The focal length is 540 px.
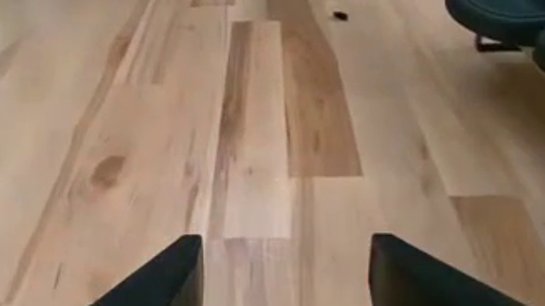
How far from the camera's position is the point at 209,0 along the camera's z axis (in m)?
0.550

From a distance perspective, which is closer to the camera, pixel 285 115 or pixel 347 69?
pixel 285 115

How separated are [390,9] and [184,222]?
1.083 feet

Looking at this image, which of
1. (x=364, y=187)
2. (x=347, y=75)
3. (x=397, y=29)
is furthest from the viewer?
(x=397, y=29)

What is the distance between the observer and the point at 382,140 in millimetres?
350

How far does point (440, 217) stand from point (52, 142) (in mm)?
247

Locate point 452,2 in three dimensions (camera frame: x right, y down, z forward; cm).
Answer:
(11.7, -9.8, 36.0)

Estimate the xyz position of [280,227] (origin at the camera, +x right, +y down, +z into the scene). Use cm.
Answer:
(0.4, 4.0, 29.0)

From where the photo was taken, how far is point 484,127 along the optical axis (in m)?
0.359

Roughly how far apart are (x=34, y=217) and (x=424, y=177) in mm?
224

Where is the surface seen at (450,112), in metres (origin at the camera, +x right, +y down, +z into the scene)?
(0.120, -0.027, 0.375)

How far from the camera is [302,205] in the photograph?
30.3 centimetres

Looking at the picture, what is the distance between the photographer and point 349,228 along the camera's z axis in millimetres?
289

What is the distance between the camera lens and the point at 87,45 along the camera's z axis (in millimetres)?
471

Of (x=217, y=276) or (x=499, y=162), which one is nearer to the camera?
(x=217, y=276)

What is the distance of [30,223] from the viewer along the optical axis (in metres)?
0.290

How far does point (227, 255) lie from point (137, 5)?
0.357 meters

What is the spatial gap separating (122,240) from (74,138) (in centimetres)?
10.6

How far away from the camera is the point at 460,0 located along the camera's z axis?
0.356 m

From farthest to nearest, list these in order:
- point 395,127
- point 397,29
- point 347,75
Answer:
point 397,29 → point 347,75 → point 395,127

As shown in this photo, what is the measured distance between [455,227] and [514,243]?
2.9 centimetres

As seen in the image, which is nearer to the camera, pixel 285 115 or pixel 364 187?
pixel 364 187

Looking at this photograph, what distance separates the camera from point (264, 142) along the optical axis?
0.351m
